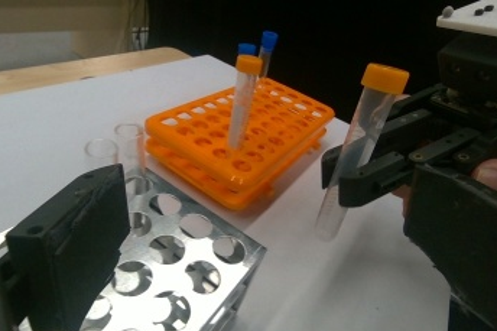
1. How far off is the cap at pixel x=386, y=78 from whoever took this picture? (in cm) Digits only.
15.0
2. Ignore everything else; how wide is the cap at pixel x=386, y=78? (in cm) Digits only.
1.2
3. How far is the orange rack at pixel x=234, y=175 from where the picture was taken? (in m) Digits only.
0.265
